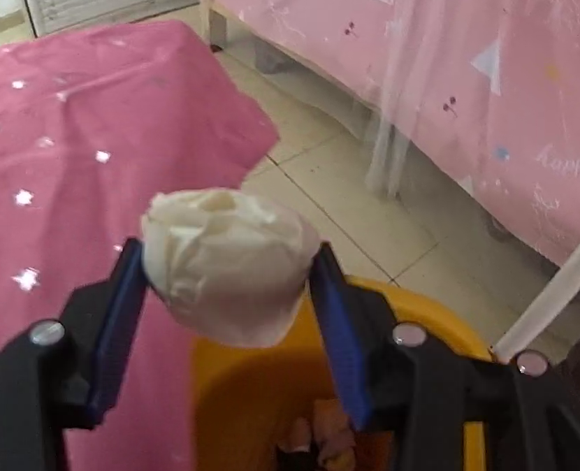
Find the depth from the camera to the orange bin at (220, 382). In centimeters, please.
Looks like 35.6 centimeters.

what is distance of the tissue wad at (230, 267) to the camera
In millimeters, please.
Estimated at 98 millimeters.

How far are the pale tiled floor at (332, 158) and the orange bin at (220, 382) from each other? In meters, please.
Around 1.031 meters, point to point.

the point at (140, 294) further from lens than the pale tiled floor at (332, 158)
no

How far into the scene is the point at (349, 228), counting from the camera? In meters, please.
About 1.151 meters.

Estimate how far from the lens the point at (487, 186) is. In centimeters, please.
The depth is 87.4 centimeters.

